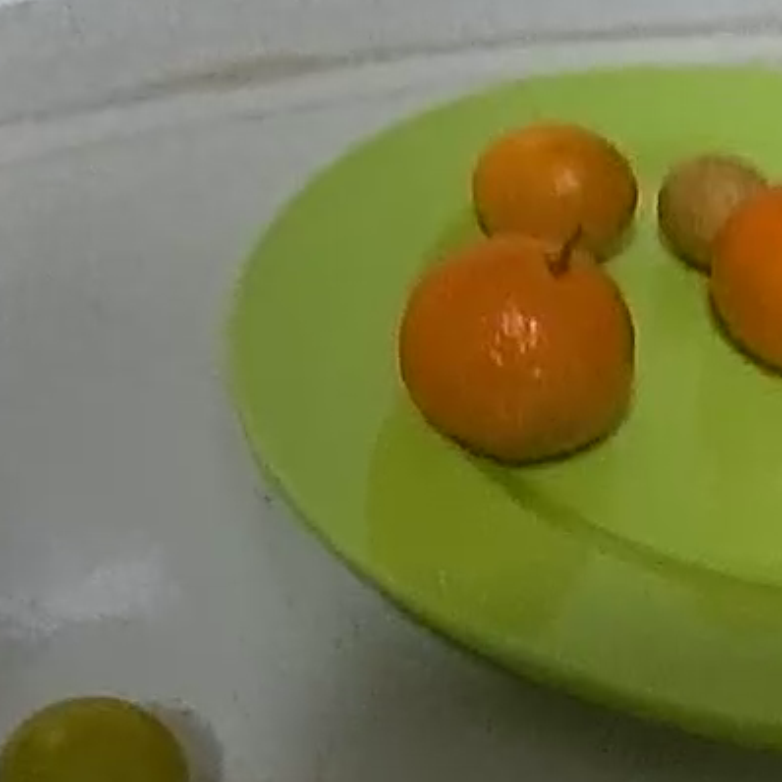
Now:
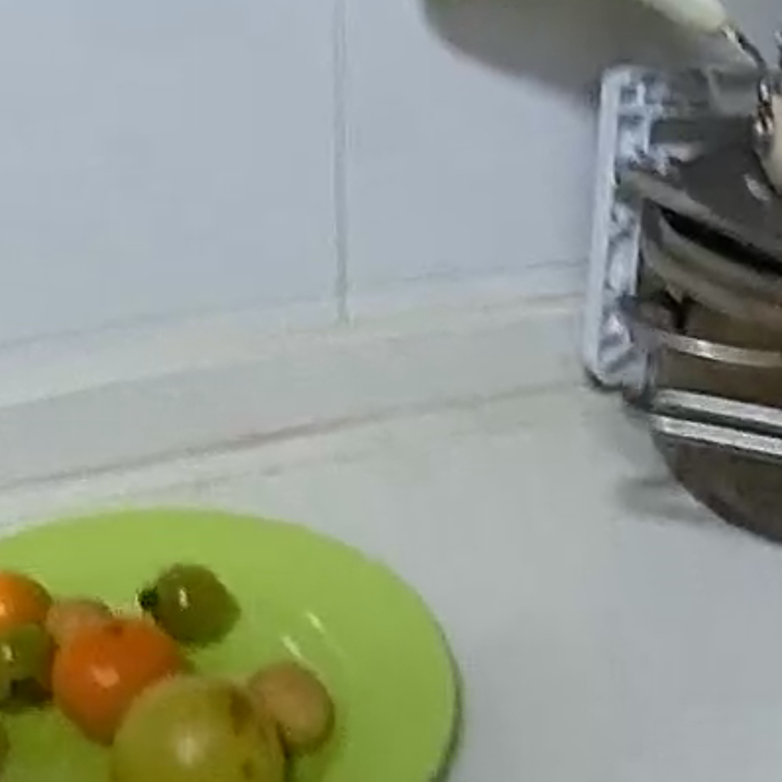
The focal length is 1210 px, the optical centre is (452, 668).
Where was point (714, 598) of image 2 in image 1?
out of view
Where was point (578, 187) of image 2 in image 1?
out of view
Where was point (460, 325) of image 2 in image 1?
out of view
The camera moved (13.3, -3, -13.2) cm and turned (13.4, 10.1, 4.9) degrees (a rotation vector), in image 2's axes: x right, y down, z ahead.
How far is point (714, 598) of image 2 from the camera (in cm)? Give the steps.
Match in image 1: out of view, so can't triangulate
Depth ≈ 45.9 cm
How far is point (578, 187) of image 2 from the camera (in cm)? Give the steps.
Match in image 1: out of view, so can't triangulate
Depth ≈ 56.0 cm
